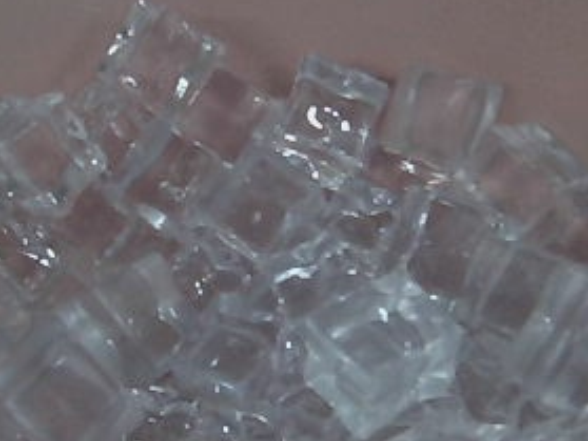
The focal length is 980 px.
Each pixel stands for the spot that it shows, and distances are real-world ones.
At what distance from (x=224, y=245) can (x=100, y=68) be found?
0.182ft

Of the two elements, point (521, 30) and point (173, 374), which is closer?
point (173, 374)

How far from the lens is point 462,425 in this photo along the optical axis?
6.92 inches

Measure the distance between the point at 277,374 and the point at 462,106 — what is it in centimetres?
8.0

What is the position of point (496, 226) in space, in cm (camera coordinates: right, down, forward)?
(4.5, 0.2, 22.0)

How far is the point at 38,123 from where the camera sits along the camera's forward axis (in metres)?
0.227

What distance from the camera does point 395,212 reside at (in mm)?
228

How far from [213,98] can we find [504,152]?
0.230ft

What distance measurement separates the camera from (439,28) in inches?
9.75

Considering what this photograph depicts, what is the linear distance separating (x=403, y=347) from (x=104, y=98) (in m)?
0.097

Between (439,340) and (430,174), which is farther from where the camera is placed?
(430,174)

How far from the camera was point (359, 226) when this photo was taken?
227mm

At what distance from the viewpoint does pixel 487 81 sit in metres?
0.246

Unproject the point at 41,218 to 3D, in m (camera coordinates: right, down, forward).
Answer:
(-0.057, -0.001, 0.221)

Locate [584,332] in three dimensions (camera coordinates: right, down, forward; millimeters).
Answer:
(56, 22, 192)

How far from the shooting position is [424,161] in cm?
23.7

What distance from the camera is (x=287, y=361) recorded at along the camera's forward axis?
207mm

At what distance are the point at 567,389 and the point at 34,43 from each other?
142mm

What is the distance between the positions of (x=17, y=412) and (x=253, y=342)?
0.052 metres

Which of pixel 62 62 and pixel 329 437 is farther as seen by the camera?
pixel 62 62

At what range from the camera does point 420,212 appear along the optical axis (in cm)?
22.3
